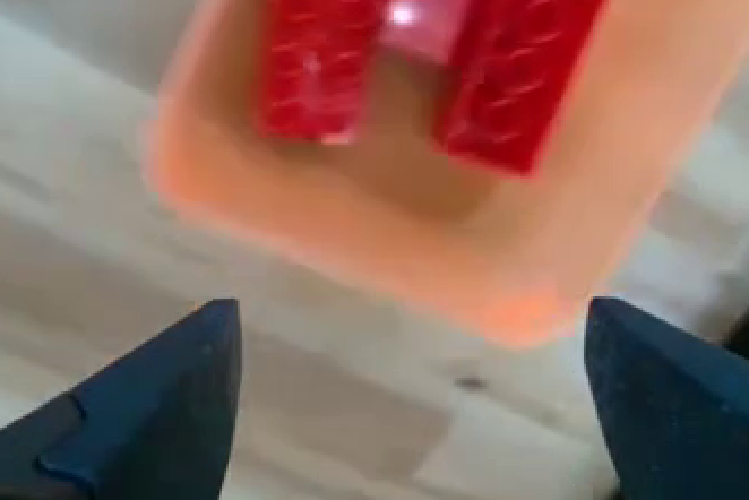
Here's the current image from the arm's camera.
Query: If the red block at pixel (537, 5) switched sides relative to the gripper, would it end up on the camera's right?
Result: no
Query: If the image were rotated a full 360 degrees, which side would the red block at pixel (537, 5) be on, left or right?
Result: right
